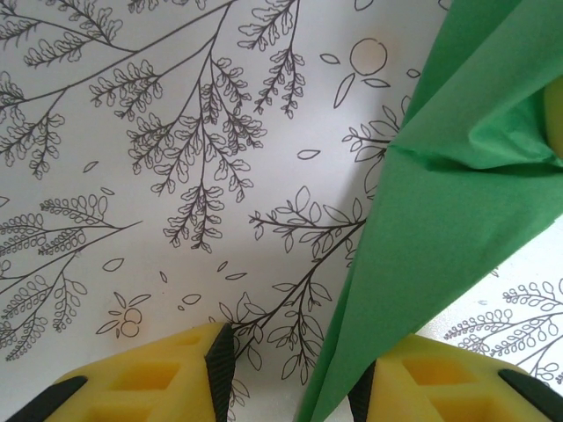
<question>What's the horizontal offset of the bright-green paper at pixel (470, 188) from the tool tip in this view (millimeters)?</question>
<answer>That's 39 millimeters right.</answer>
